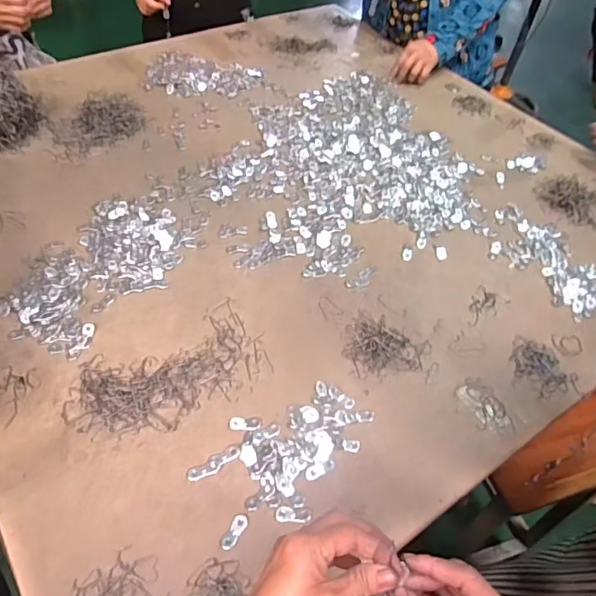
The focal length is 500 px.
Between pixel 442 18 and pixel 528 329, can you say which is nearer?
pixel 528 329

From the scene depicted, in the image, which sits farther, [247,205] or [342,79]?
[342,79]

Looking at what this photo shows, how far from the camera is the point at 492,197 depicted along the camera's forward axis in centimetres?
95.3

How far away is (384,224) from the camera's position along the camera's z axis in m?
0.877

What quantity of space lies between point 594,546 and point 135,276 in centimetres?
69.0

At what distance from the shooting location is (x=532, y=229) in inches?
35.07

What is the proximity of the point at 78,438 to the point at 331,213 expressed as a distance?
1.774ft

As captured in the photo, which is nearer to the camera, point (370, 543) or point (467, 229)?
point (370, 543)

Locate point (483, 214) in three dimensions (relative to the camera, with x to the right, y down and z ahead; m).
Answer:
(0.325, -0.145, 0.912)

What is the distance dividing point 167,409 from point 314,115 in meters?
0.736

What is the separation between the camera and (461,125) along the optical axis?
1105mm

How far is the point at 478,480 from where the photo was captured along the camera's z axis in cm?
58.2

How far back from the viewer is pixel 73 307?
688mm

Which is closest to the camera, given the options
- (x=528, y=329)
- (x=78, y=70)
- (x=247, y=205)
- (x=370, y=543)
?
(x=370, y=543)

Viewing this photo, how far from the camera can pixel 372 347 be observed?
685 millimetres

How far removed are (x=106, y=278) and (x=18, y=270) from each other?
13.2 cm

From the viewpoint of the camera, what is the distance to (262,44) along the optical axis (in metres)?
1.297

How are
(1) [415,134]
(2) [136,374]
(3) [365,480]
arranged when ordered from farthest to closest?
(1) [415,134], (2) [136,374], (3) [365,480]

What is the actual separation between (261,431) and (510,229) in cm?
57.4

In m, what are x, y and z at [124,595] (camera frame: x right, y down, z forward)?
(-0.169, 0.289, 0.463)

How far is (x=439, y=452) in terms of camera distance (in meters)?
0.605

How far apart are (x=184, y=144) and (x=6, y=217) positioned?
0.357 meters

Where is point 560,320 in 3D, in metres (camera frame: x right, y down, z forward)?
(0.386, 0.036, 0.761)
